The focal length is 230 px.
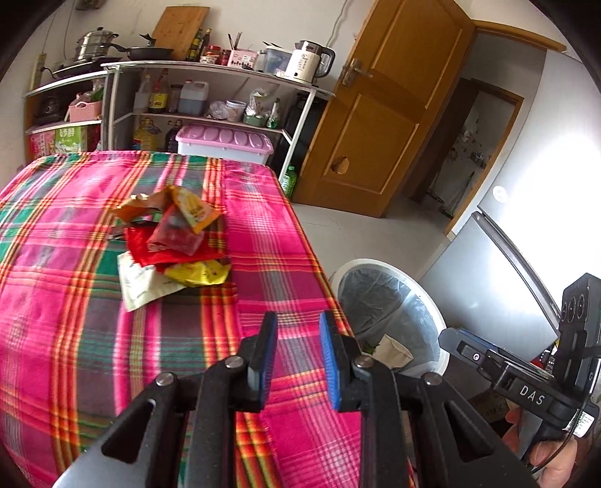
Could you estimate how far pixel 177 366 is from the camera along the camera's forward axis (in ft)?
0.462

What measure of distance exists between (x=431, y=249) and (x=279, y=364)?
2019 mm

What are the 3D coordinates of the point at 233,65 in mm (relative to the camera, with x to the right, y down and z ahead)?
(-324, -976, 837)

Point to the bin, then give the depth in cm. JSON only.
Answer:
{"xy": [420, 296], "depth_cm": 39.8}

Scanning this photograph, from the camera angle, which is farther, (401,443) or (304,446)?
(304,446)

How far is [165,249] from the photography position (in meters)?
0.182

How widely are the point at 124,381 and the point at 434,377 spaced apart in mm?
186

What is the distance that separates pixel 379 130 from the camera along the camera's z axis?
1201 millimetres

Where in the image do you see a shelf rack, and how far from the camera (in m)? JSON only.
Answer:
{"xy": [210, 94], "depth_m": 1.095}

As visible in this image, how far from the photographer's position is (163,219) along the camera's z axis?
16.9 cm

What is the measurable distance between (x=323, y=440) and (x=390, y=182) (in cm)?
167.9

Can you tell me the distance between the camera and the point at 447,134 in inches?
82.63

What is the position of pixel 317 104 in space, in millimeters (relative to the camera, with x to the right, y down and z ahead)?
(114, -881, 1109)

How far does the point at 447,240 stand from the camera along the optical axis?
2.180 metres

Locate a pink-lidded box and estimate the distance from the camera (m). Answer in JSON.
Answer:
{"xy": [225, 144], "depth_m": 1.027}

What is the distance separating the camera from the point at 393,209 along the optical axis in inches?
81.86

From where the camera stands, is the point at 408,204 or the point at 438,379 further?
the point at 408,204

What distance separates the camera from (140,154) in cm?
33.6

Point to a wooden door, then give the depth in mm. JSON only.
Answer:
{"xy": [379, 112], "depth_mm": 1109}

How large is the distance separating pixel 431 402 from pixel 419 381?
0.013m

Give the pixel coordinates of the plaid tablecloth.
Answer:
(75, 356)
